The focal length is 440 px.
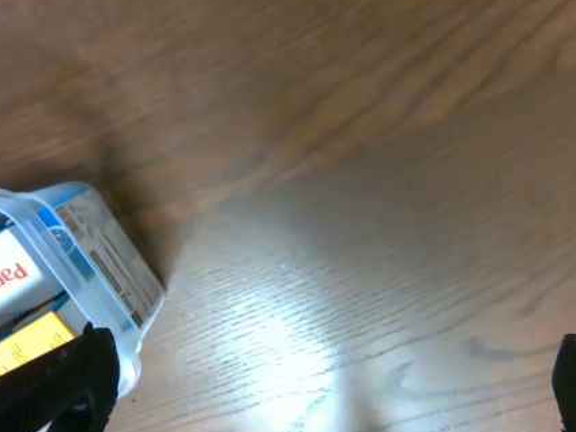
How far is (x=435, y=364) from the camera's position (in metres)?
0.361

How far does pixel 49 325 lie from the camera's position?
0.265m

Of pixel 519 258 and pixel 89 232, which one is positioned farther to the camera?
pixel 519 258

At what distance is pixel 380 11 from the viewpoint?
11.49 inches

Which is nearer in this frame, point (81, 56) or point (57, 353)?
point (57, 353)

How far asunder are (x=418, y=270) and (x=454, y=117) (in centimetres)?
12.0

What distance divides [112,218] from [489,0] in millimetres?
304

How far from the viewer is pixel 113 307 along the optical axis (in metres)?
0.276

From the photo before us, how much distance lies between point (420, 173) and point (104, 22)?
0.241m

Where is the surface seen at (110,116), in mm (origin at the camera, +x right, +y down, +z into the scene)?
(-122, -69, 319)

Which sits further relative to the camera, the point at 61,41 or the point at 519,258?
the point at 519,258

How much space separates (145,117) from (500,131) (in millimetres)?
255

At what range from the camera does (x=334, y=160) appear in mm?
320

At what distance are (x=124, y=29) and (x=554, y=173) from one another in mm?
325

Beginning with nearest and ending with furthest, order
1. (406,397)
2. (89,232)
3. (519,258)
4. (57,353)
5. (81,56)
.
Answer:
(57,353) → (89,232) → (81,56) → (519,258) → (406,397)

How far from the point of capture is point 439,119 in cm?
30.9

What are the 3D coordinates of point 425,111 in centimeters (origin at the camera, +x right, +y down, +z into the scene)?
(9.9, -7.6, 30.8)

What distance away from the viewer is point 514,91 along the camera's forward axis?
11.85 inches

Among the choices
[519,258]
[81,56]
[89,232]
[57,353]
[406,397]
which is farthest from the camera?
[406,397]

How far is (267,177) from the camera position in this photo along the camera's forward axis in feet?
1.069

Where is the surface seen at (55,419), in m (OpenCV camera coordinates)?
(-0.042, 0.037, 0.086)

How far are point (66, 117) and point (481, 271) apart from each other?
0.327 meters

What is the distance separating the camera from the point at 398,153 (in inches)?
12.47
